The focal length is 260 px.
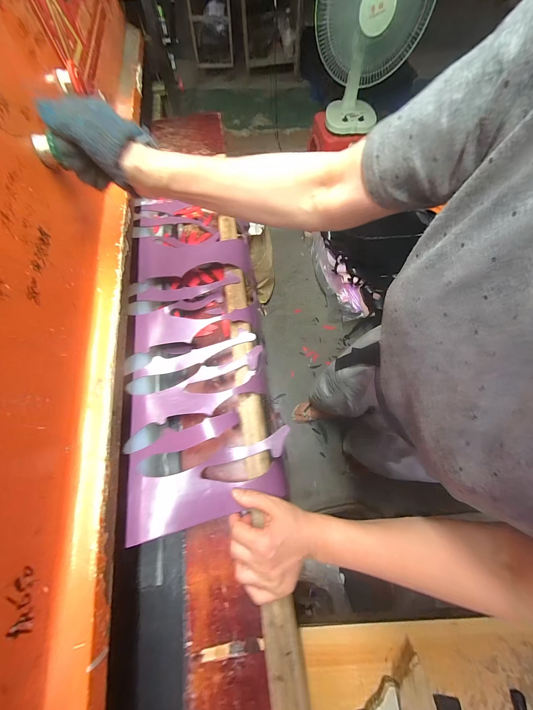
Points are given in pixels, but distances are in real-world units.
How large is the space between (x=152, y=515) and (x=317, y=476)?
1.019 metres

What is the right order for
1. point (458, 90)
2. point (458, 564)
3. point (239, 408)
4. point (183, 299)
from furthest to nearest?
point (183, 299)
point (239, 408)
point (458, 564)
point (458, 90)

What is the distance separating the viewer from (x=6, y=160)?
0.233 m

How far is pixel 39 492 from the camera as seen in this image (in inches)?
8.44

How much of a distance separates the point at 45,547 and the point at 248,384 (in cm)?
25.5

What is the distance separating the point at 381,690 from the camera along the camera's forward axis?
386 millimetres

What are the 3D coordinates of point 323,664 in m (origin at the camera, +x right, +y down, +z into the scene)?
(0.092, 0.499, 0.412)

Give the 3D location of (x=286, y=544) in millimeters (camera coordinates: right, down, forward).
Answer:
(23, 213, 287)

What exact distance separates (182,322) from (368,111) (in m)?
1.526

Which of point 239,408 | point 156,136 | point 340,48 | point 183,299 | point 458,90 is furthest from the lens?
point 340,48

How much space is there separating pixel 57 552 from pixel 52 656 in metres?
0.068

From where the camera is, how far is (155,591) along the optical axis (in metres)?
0.302

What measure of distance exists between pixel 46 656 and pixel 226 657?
0.194 metres

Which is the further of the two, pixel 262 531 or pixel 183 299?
pixel 183 299

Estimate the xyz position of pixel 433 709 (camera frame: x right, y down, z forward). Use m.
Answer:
(0.234, 0.496, 0.357)

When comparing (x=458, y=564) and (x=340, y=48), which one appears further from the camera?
(x=340, y=48)

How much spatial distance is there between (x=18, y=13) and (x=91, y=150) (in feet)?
0.641

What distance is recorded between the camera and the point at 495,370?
6.69 inches

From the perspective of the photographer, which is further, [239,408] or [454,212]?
[239,408]

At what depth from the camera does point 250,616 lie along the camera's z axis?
1.011ft

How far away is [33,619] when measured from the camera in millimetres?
190

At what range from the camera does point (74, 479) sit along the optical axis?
0.242m

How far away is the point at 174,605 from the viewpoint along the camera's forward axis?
11.84 inches
